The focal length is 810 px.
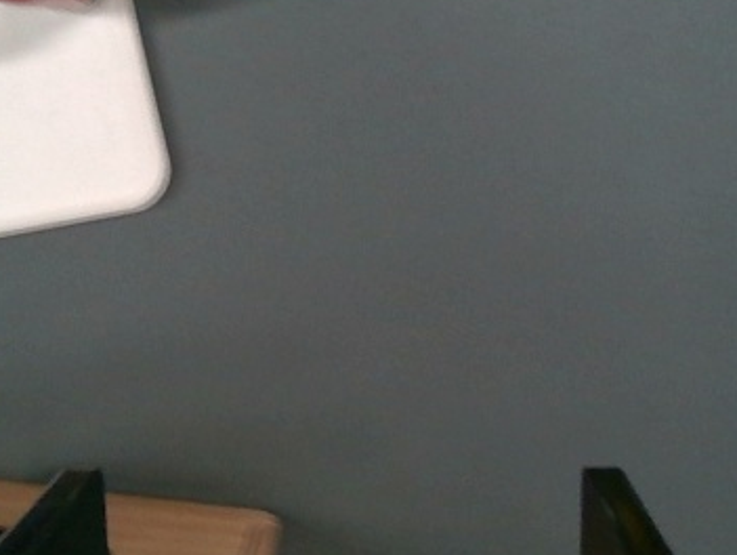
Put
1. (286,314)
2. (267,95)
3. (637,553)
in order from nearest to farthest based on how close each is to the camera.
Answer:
(637,553)
(267,95)
(286,314)

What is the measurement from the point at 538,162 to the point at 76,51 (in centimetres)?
35.3

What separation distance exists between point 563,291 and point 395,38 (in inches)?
9.21

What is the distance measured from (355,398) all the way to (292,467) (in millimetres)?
79

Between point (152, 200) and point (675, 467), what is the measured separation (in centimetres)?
47.1

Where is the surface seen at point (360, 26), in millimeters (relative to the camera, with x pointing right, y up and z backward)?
(-6, 184, -580)

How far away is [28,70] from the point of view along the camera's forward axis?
1.927ft

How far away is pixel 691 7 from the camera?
1.885 feet

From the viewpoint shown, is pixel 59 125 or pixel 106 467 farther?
pixel 106 467

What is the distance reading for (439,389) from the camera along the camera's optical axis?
0.655 m

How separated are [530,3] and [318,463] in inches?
15.61

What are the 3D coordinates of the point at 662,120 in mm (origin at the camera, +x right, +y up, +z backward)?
(222, 118, -598)

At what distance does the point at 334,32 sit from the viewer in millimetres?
581

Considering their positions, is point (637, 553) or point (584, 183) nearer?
point (637, 553)

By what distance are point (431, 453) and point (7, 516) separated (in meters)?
0.322

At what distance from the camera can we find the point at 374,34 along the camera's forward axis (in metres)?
0.582

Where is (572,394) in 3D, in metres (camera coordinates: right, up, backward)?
(0.163, -0.093, -0.656)

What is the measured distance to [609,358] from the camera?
2.126ft

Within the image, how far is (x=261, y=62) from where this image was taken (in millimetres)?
587

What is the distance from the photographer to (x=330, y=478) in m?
0.675

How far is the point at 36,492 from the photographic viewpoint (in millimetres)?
652

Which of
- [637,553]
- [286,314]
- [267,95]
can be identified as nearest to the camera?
[637,553]
